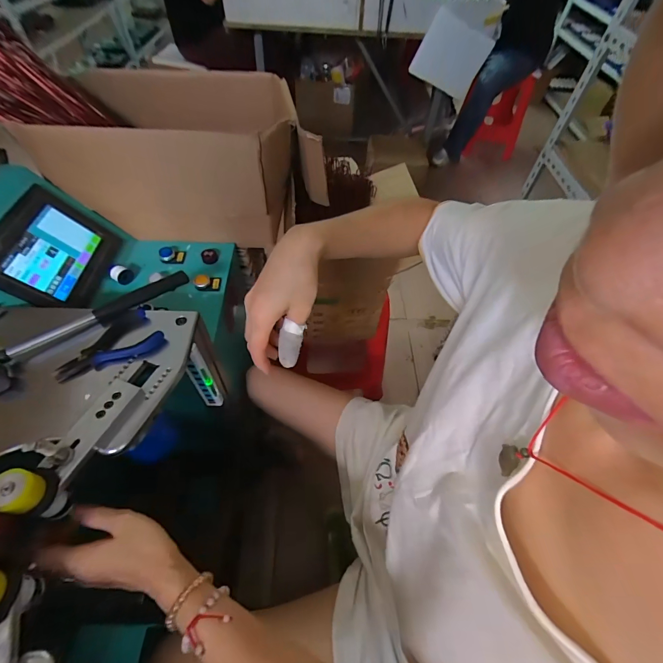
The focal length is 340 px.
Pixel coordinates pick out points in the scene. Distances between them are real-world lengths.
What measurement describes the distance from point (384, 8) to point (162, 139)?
1658 mm

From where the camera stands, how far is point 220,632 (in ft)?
0.98

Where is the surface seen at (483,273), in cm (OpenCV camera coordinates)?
(13.7, -5.3, 31.2)

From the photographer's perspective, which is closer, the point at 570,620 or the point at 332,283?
the point at 570,620

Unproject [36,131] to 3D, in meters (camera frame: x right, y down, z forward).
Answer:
(-0.440, -0.299, 0.514)

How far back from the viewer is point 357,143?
84.37 inches

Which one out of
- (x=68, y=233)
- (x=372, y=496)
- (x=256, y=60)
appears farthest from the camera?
(x=256, y=60)

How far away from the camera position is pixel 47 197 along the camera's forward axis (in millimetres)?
567

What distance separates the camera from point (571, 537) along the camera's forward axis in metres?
0.17

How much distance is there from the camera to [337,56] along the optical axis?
2203 mm

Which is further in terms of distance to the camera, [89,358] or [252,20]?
[252,20]

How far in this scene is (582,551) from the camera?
161mm

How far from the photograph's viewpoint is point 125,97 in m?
0.70

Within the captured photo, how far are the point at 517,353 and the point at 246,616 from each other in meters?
0.34

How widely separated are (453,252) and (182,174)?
0.47 meters

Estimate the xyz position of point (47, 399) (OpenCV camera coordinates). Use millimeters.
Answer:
(-356, 85, 432)

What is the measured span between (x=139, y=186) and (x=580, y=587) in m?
0.70

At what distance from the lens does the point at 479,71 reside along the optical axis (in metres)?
1.91

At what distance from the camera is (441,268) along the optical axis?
0.41 meters

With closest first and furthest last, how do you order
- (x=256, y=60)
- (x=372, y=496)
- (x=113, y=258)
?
(x=372, y=496), (x=113, y=258), (x=256, y=60)

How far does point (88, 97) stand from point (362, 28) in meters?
1.53

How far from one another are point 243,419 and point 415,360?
0.71 metres

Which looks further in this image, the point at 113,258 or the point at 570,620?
the point at 113,258
